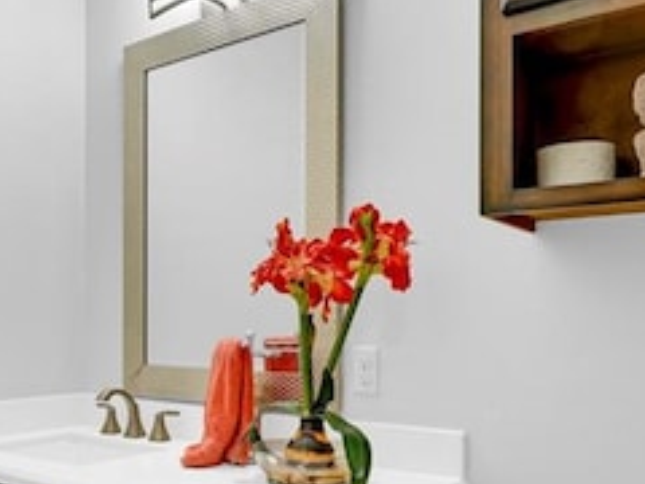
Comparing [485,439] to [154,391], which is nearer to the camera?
[485,439]

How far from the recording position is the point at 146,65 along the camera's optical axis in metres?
2.26

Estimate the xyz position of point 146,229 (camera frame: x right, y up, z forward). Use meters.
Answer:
(-0.53, 0.03, 2.23)

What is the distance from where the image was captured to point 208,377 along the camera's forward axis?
1.99 metres

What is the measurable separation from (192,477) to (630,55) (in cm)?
122

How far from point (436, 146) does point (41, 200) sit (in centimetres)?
125

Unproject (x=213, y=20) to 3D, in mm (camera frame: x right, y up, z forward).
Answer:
(-303, 592, 2097)

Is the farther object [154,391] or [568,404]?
[154,391]

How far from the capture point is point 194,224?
6.94ft

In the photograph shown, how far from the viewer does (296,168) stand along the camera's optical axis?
6.26ft

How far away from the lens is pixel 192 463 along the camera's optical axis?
5.59 ft

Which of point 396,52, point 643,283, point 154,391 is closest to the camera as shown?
point 643,283

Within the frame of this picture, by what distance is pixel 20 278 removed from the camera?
2.20 m

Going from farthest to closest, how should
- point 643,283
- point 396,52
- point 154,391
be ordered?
point 154,391 → point 396,52 → point 643,283

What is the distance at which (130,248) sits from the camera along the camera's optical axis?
2.25 m

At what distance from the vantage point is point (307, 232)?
1.86 metres

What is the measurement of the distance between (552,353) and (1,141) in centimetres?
162

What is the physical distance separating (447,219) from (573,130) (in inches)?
12.2

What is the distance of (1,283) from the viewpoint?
7.05 ft

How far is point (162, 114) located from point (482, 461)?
4.32 feet

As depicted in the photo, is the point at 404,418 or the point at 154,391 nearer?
the point at 404,418

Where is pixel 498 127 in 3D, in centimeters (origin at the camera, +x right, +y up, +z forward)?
(30, 19, 135)

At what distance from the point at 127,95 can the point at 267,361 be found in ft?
3.15
